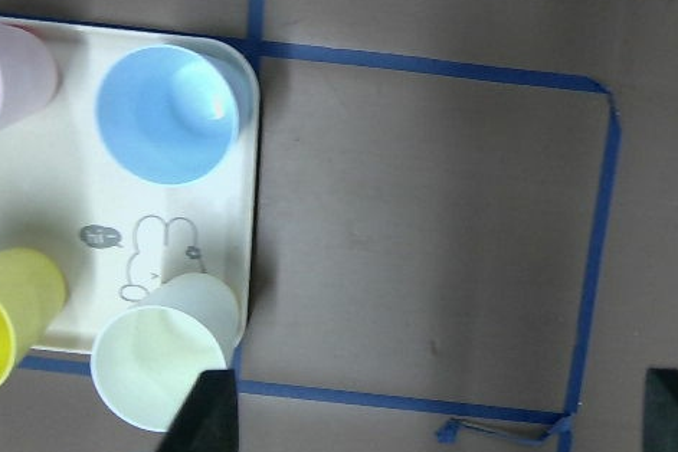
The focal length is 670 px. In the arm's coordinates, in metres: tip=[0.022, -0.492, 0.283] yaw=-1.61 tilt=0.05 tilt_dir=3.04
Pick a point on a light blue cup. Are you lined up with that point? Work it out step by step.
Light blue cup: at (166, 97)
Where the gripper would land: (415, 159)
Offset right in the picture ≈ -0.159 m
Offset up in the picture ≈ 0.044 m
Picture right, in the arm's axes = (cos(yaw), sin(yaw)) = (cos(-1.61), sin(-1.61)) = (-0.039, -0.999)
Picture up, in the arm's axes = (-sin(yaw), cos(yaw)) = (0.999, -0.039)
Move = offset right × picture right + offset up × picture up = -0.159 × (-0.039, -0.999) + 0.044 × (0.999, -0.039) = (0.050, 0.157) m
Target = tip + move = (0.022, -0.492) + (0.050, 0.157) = (0.072, -0.335) m
Length of the move = √(0.050² + 0.157²) = 0.165 m
Lined up (within 0.02 m)? 0.165 ≥ 0.02, so no
